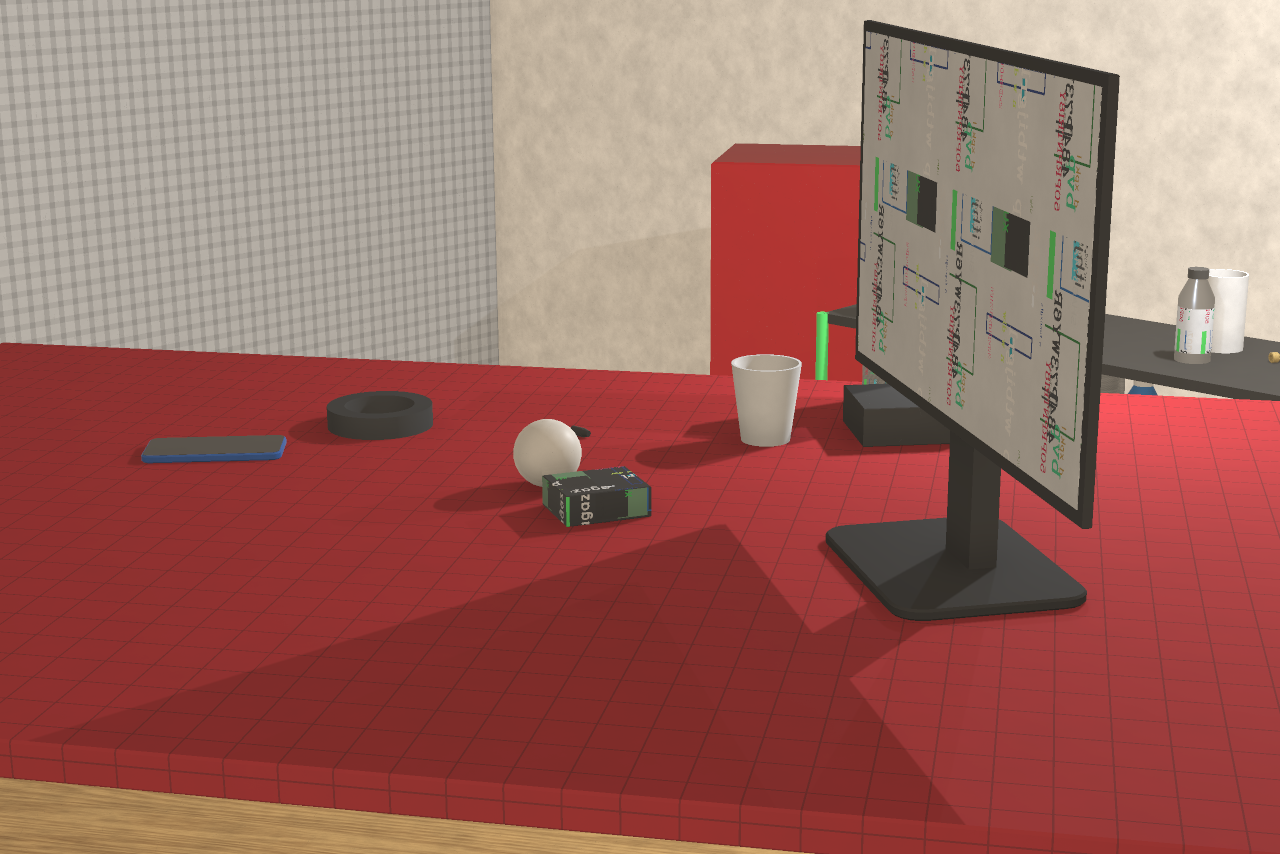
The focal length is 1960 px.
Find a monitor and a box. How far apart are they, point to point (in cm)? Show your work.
Monitor: at (983, 304), depth ≈ 156.3 cm
Box: at (596, 496), depth ≈ 180.5 cm
Offset in the image plane ≈ 35.4 cm
Depth offset = 180.5 - 156.3 = 24.2 cm
Distance = √(offset in the image plane² + depth offset²) = √(35.4² + 24.2²) = 42.9 cm
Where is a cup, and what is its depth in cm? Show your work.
Location: (766, 397)
Edges: (736, 400), (795, 400)
Span in pixels = 795 - 736 = 59 px
Actual span ≈ 6.1 cm
Depth = focal length × actual span / span in pixels = 1960 × 6.1 / 59 = 202.6 cm
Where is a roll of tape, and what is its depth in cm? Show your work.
Location: (379, 415)
Edges: (327, 415), (432, 415)
Span in pixels = 432 - 327 = 105 px
Actual span ≈ 11.2 cm
Depth = focal length × actual span / span in pixels = 1960 × 11.2 / 105 = 209.1 cm
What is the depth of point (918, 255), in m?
1.704
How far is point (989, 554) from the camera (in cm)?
166.0
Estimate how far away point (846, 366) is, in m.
4.312
